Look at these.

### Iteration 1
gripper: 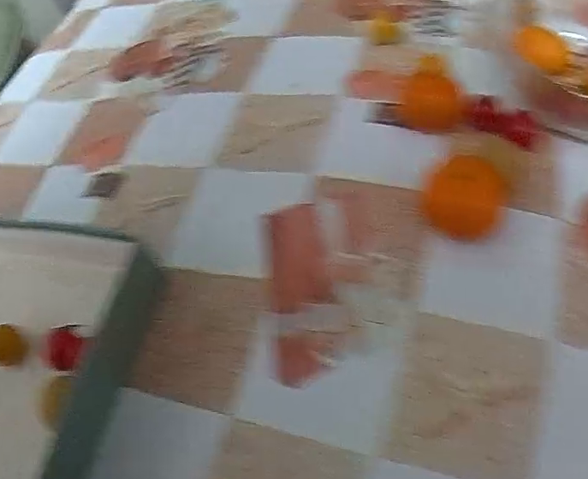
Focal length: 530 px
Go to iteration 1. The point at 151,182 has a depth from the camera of 30.4 cm.
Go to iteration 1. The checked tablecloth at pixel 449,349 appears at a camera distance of 21.2 cm.

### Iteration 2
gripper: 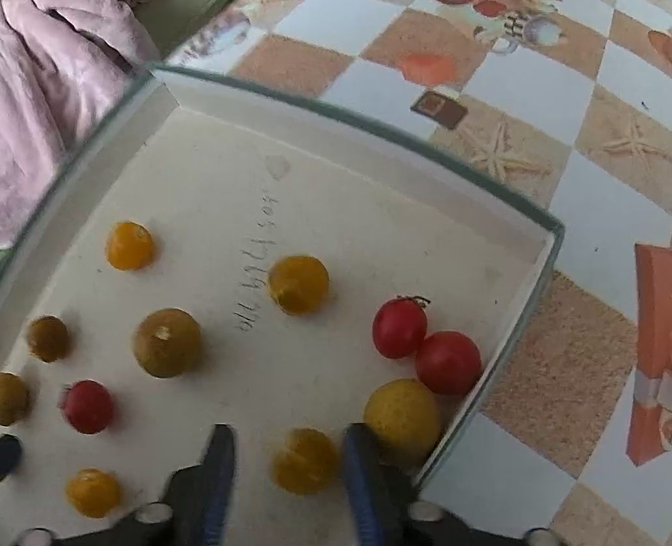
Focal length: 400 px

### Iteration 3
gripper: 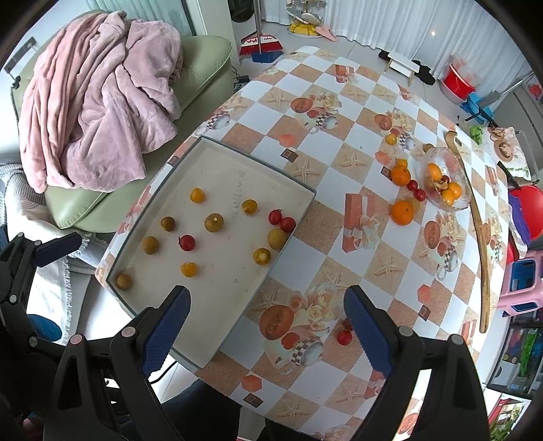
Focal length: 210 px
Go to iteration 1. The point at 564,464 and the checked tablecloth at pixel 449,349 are 6.8 cm apart.
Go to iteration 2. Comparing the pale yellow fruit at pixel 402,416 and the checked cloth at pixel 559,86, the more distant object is the checked cloth.
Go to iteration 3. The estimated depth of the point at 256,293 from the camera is 25.7 cm.
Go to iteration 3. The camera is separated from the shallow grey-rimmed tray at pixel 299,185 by 28.7 cm.
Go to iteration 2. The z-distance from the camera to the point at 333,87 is 20.2 cm.
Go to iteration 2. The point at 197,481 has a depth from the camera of 8.0 cm.
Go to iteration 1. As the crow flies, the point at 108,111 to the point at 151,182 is 9.4 cm.
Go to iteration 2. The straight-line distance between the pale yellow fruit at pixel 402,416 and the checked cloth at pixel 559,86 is 19.6 cm.
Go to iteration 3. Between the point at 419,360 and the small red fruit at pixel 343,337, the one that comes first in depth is the point at 419,360.
